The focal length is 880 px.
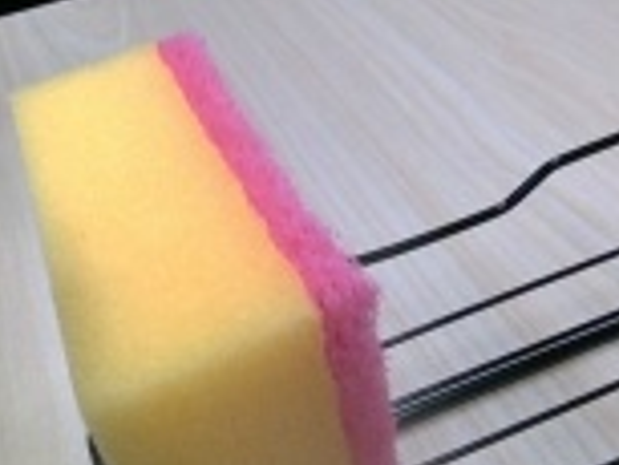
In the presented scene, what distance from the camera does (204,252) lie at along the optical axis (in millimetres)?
92

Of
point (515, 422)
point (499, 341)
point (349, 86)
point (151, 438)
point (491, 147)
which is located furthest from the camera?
point (349, 86)

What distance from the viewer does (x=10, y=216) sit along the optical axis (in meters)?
0.340

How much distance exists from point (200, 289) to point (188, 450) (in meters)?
0.016

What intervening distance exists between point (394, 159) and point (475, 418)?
124 mm

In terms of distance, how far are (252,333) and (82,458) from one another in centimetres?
18.4

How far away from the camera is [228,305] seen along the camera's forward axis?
0.085 meters

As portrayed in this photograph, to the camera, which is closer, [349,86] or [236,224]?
[236,224]

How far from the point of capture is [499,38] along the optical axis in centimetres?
40.7

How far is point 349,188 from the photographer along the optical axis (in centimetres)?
33.2

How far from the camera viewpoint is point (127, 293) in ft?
0.291

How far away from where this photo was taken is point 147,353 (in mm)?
82

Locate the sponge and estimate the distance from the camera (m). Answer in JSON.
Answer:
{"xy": [216, 341], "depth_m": 0.083}

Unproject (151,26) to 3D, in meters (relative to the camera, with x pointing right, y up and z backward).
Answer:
(-0.085, 0.111, -0.459)

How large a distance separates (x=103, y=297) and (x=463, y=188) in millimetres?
249

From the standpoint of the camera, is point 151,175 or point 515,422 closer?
point 151,175

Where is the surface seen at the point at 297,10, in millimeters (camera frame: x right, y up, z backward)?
(-7, 117, -454)

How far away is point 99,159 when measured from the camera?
10.9 centimetres
